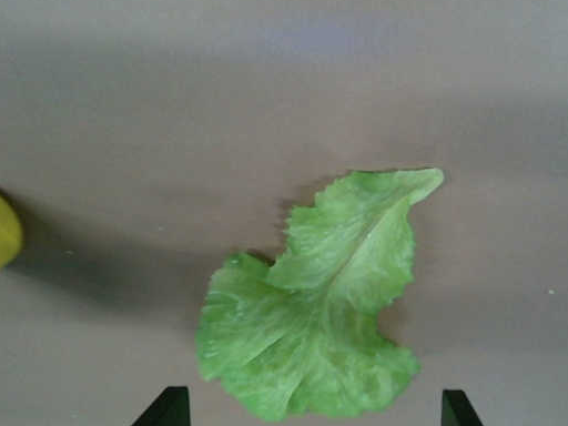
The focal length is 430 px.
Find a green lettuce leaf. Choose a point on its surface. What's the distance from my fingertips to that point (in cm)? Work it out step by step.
Where the fingertips would meet: pixel (319, 399), depth: about 16.4 cm
Green lettuce leaf: pixel (292, 343), depth: about 22.4 cm
Forward = object depth - fingertip depth = 22.4 - 16.4 = 6.0 cm
Right of the fingertips: about -1.8 cm
Down from the fingertips: about -0.7 cm
Total distance = sqrt(forward^2 + right^2 + down^2) = sqrt(6.0^2 + (-1.8)^2 + (-0.7)^2) = 6.3 cm
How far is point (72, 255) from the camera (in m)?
0.219
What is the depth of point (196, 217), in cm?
20.7
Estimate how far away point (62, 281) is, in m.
0.227
